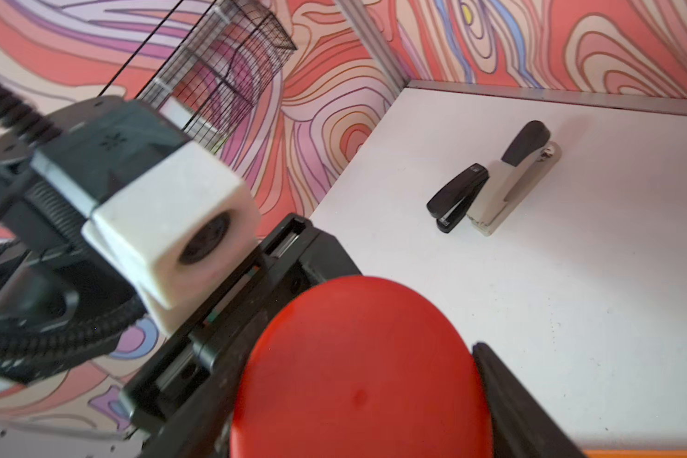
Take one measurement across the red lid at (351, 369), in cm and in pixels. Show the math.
Physical span: about 5.9 cm
Edges: (245, 369), (476, 369)
Span in pixels = 476 - 245 = 231 px
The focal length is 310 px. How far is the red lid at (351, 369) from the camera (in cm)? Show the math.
Distance from the camera = focal length * physical span / span in pixels = 310 * 5.9 / 231 = 7.9 cm
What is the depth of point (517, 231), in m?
0.407
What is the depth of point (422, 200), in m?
0.538
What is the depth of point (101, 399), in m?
0.655
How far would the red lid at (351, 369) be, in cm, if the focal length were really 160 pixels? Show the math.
Distance from the camera = focal length * physical span / span in pixels = 160 * 5.9 / 231 = 4.1 cm
